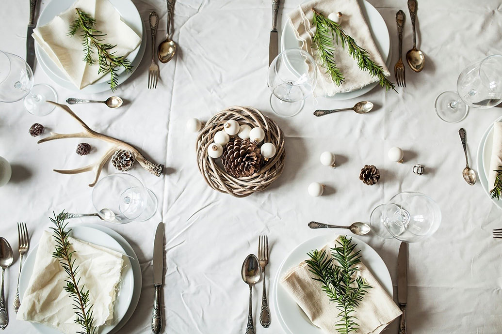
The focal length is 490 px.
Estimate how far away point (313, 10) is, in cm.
108.0
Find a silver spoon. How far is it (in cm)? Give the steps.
Position in the image: (353, 227)
Opposite edges: (309, 224), (371, 229)
Size in pixels = √((371 - 309)² + (229 - 224)²) = 62 px
True size ≈ 13.7 cm
Depth = focal length × true size / size in pixels = 490 × 13.7 / 62 = 108.3 cm
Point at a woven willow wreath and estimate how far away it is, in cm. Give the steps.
Position in the image: (220, 173)
Opposite edges: (227, 192), (254, 109)
Size in pixels = √((254 - 227)² + (192 - 109)²) = 87 px
True size ≈ 18.9 cm
Depth = focal length × true size / size in pixels = 490 × 18.9 / 87 = 106.4 cm
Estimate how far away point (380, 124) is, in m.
1.111
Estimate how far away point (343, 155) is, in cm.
110.2
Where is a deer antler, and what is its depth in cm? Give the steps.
Position in the image: (107, 155)
Opposite edges: (51, 133), (161, 172)
Size in pixels = √((161 - 51)² + (172 - 133)²) = 117 px
True size ≈ 26.5 cm
Depth = focal length × true size / size in pixels = 490 × 26.5 / 117 = 111.0 cm
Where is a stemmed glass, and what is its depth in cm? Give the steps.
Position in the image: (406, 217)
Opposite edges: (369, 222), (440, 213)
Size in pixels = √((440 - 369)² + (222 - 213)²) = 72 px
True size ≈ 15.1 cm
Depth = focal length × true size / size in pixels = 490 × 15.1 / 72 = 102.8 cm
